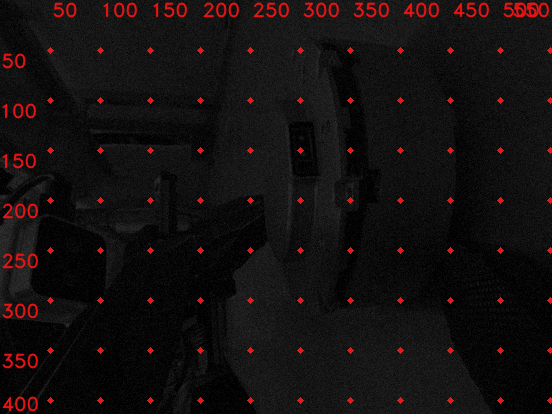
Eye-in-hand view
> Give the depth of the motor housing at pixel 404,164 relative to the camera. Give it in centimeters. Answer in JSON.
{"estimate_cm": 8.2}
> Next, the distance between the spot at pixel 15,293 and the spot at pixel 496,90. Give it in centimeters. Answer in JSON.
{"estimate_cm": 18.9}
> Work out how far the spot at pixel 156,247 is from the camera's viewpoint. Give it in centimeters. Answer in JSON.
{"estimate_cm": 8.7}
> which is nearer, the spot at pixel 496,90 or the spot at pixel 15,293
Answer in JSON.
{"estimate": "spot at pixel 496,90"}
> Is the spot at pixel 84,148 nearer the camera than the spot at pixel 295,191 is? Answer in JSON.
{"estimate": false}
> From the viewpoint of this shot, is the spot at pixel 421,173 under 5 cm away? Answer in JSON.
{"estimate": false}
